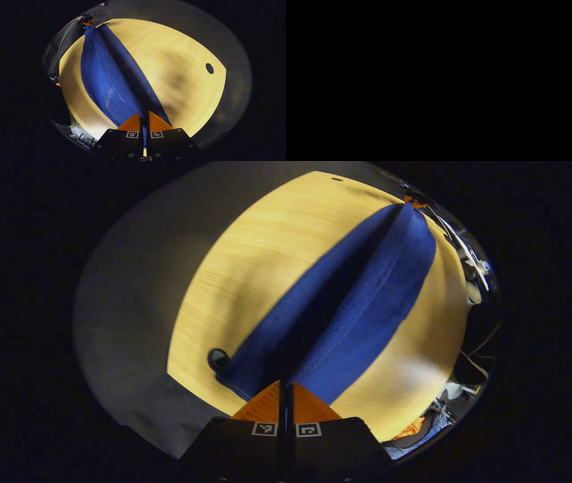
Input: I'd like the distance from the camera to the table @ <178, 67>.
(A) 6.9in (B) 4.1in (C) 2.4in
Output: (A)
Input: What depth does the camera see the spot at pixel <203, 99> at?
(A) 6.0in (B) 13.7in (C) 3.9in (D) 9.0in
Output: (A)
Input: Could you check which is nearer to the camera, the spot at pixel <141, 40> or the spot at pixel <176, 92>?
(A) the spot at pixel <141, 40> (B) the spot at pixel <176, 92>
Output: (B)
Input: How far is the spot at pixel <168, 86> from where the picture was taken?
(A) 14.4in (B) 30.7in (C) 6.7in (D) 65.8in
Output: (C)
